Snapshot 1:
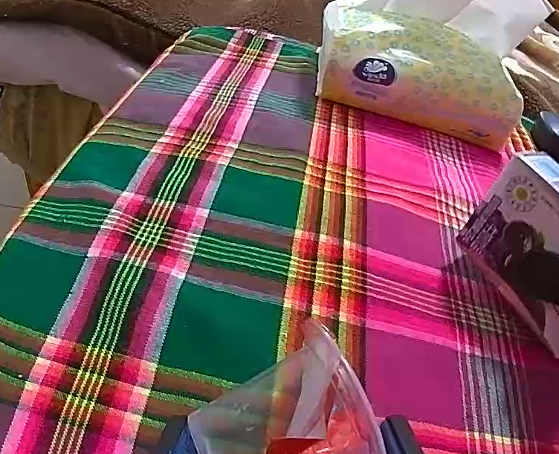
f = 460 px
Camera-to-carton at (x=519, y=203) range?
approx. 16.6 cm
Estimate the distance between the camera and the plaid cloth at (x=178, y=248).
approx. 17.3 cm
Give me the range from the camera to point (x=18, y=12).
approx. 39.8 cm
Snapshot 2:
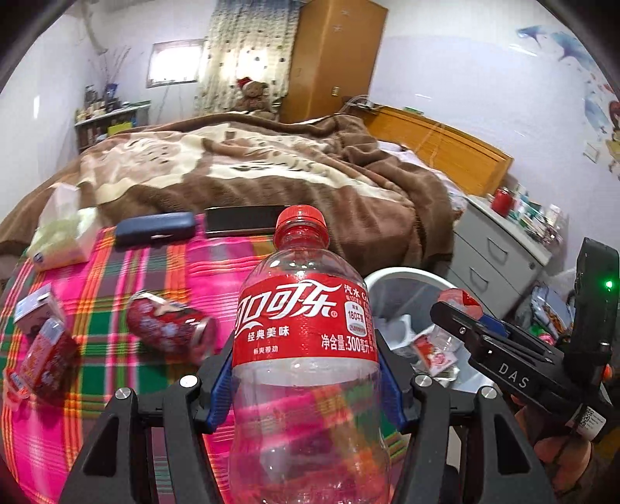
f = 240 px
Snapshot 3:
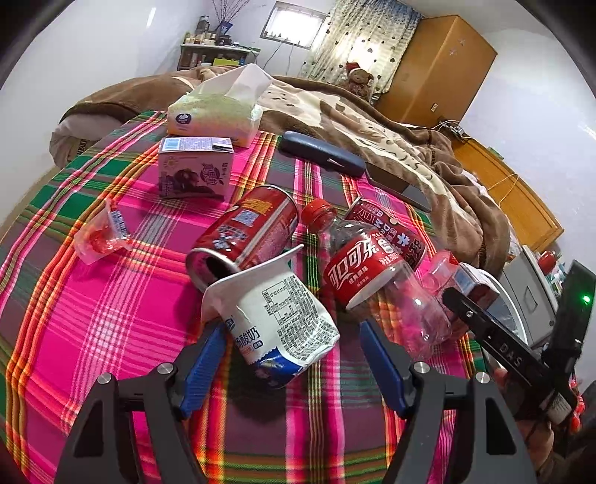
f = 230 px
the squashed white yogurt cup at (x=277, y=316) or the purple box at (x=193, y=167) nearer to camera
the squashed white yogurt cup
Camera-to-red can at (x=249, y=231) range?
approx. 13.6 cm
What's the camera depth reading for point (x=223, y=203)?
approx. 21.4 cm
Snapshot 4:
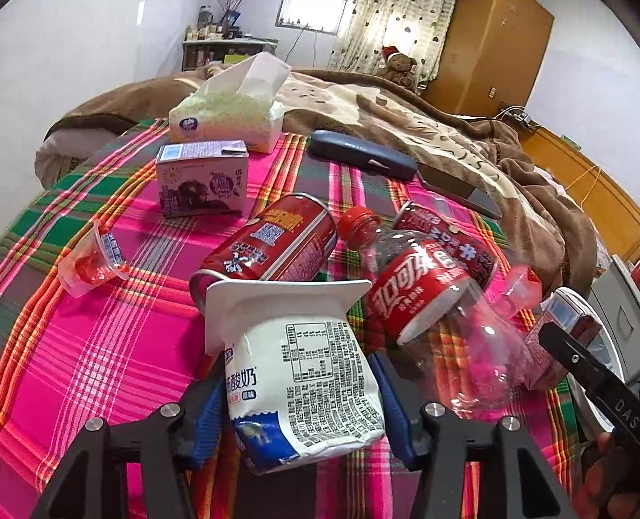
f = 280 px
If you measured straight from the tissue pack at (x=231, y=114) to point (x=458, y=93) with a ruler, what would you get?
approx. 202.9 cm
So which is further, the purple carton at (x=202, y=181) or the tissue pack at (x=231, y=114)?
the tissue pack
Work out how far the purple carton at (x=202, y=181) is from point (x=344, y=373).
approx. 17.1 cm
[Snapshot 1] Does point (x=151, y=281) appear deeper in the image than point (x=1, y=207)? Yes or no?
no
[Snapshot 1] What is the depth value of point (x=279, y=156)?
approx. 23.3 cm
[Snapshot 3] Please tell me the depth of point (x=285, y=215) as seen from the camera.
approx. 16.3 cm
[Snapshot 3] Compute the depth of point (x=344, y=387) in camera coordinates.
approx. 14.0 cm
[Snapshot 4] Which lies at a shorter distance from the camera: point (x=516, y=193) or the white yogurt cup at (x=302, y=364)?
the white yogurt cup at (x=302, y=364)
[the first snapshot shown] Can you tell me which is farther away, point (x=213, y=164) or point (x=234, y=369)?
point (x=213, y=164)
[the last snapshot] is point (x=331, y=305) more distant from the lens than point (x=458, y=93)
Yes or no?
no
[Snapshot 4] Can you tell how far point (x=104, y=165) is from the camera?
approx. 23.9 cm
